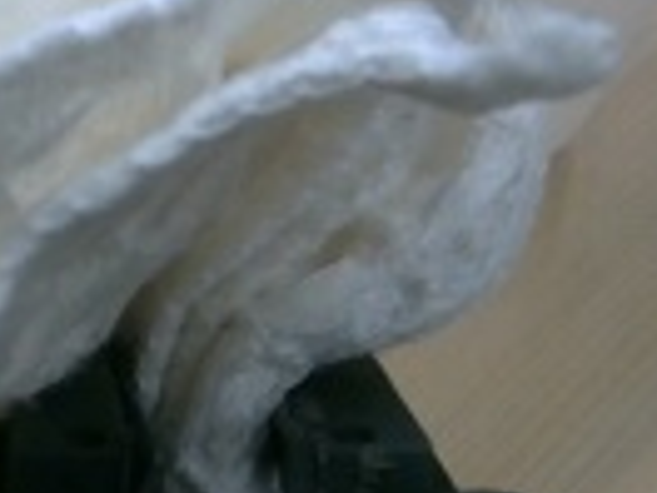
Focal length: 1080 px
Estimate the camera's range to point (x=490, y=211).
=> 94 mm
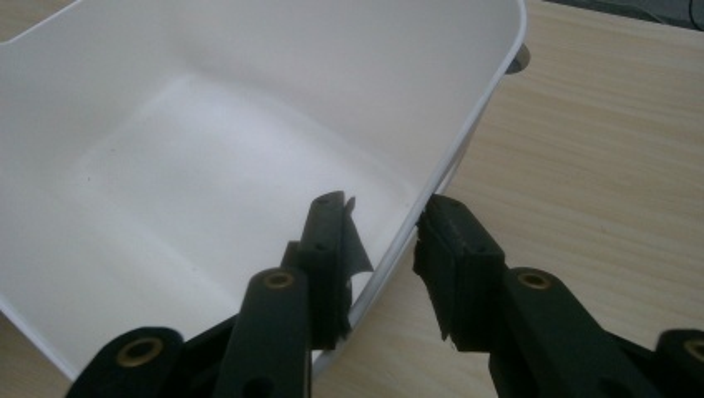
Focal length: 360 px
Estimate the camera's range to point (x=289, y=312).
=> 62 mm
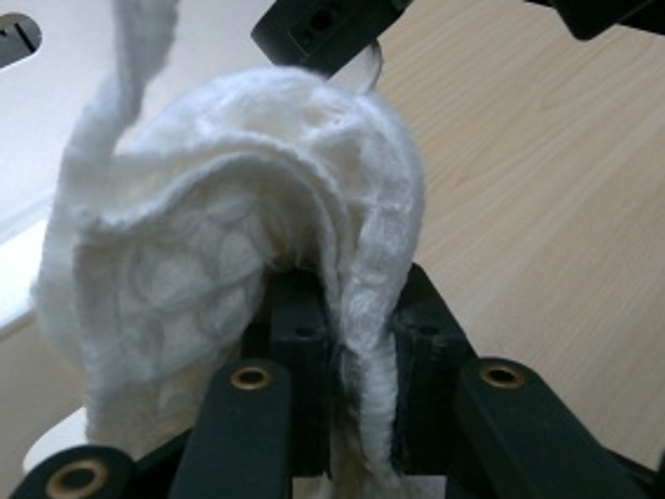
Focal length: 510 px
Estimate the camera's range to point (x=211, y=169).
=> 80 mm
